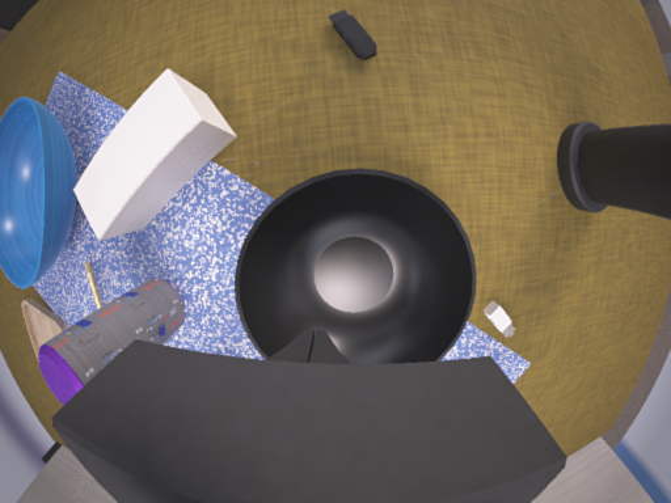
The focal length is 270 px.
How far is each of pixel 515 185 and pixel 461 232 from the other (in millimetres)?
99

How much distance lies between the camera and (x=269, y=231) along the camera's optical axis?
0.537ft

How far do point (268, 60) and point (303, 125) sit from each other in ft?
0.208

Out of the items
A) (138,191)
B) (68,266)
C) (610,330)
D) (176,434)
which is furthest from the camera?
(610,330)

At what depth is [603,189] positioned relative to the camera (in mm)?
142

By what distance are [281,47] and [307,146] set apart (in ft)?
0.285

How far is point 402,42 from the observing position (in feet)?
0.540

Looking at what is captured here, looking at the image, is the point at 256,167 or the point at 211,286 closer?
the point at 256,167

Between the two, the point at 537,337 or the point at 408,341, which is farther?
the point at 537,337

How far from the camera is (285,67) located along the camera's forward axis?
6.71 inches

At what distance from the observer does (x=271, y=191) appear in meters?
0.193

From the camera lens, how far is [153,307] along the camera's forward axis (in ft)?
0.560

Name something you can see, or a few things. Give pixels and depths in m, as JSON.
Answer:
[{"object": "block", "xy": [151, 156], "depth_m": 0.128}, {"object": "bowl", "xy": [358, 269], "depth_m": 0.201}, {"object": "can", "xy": [110, 335], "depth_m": 0.121}, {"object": "plug", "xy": [499, 318], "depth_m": 0.202}]

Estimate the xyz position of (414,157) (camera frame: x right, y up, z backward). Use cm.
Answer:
(5.9, 6.9, -18.7)

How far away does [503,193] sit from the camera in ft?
0.628

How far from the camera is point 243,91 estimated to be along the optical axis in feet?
0.572

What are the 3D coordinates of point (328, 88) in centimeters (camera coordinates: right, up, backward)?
(-0.5, 12.0, -17.5)

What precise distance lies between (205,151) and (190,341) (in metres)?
0.172
